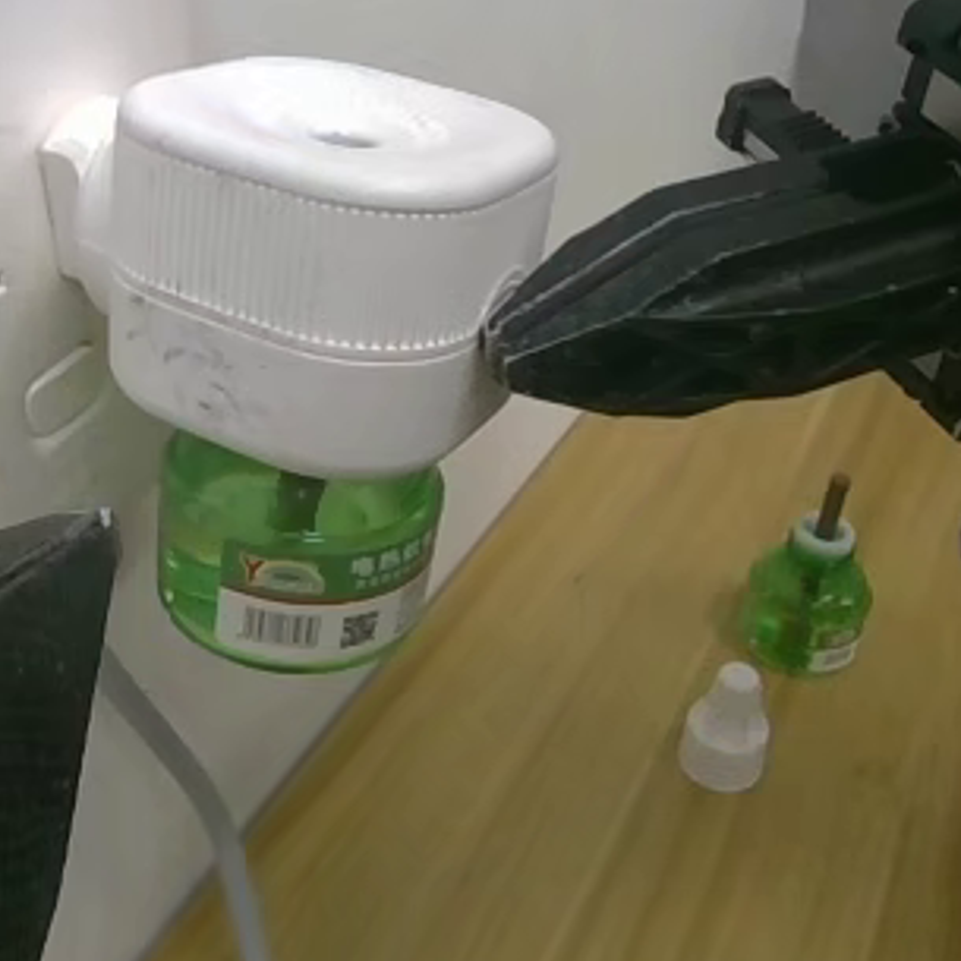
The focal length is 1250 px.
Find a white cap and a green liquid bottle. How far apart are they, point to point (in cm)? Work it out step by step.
White cap: pixel (719, 732), depth ≈ 37.3 cm
Green liquid bottle: pixel (297, 568), depth ≈ 17.4 cm
Difference across the image ≈ 12.6 cm
Depth difference = 37.3 - 17.4 = 19.9 cm
Straight-line distance = sqrt(difference across the image^2 + depth difference^2) = sqrt(12.6^2 + 19.9^2) = 23.6 cm
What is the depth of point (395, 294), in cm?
14.7
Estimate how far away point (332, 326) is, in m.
0.150
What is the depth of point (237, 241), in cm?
15.2
